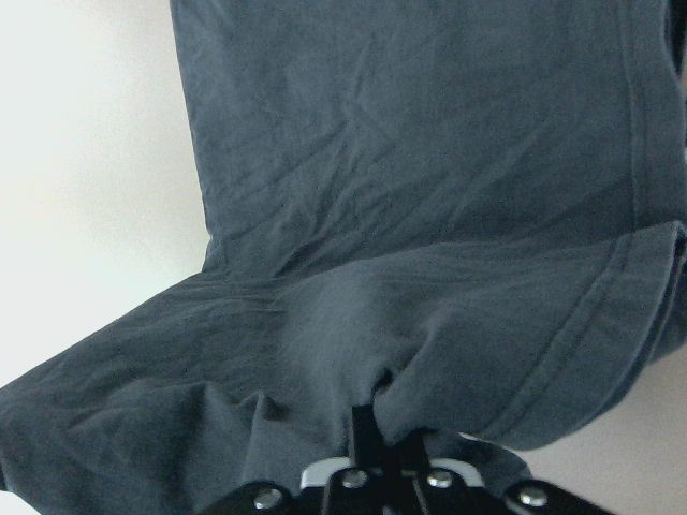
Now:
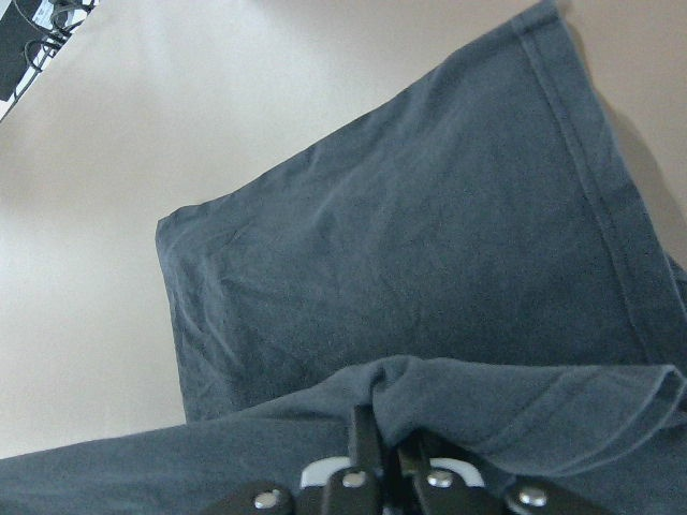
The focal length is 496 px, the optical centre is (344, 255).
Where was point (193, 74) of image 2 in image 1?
out of view
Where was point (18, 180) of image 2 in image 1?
out of view
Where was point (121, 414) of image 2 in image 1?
[137, 113]
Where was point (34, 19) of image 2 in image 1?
out of view
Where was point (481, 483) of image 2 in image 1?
on the gripper
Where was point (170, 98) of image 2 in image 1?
out of view
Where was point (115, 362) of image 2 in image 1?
[126, 67]
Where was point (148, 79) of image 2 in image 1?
out of view
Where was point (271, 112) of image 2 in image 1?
out of view
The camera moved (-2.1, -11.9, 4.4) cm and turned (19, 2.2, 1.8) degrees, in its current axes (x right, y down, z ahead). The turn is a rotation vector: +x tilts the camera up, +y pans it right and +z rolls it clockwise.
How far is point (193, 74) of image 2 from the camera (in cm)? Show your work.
Match in image 1: out of view, so can't triangulate
Depth ≈ 50.9 cm
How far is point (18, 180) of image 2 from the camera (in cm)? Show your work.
Match in image 1: out of view, so can't triangulate
Depth ≈ 68.6 cm
